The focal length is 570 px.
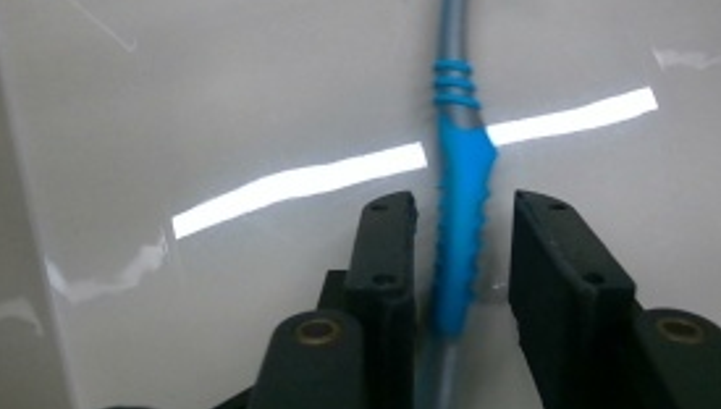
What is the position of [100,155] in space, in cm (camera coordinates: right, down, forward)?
(-5.5, -1.0, 12.6)

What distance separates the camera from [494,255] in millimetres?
106

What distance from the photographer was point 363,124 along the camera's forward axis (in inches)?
4.76

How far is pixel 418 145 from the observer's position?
0.119 metres

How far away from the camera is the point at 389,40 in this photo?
0.123 m

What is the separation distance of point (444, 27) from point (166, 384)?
0.091m

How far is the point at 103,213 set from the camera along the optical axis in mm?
124

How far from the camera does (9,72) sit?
0.427 feet

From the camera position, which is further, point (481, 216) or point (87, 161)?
point (87, 161)

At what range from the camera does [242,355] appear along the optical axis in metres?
0.117

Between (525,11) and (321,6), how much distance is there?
0.045 m

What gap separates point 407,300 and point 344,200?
5.3 cm

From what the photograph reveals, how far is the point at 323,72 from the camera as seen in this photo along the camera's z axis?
0.124 metres

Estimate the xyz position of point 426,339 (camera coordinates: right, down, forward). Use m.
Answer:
(0.012, 0.024, 0.100)

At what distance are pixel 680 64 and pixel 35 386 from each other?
14.5 centimetres

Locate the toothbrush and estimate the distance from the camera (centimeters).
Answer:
(457,213), 9.2 centimeters

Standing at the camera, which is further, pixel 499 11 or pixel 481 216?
pixel 499 11
